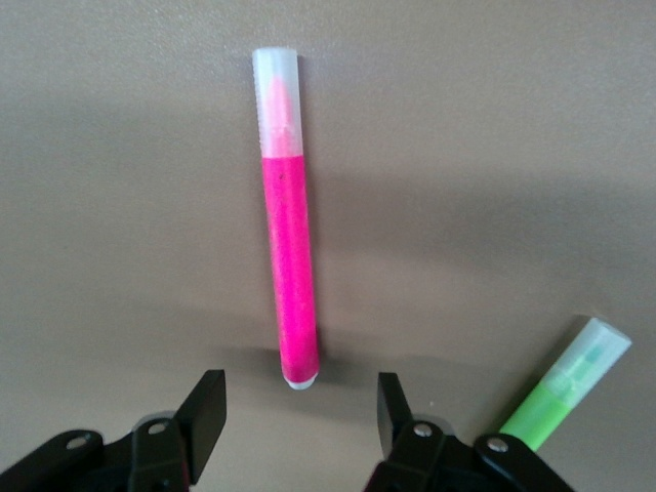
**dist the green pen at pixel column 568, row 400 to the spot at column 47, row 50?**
24.4 centimeters

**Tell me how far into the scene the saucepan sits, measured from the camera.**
Not in frame

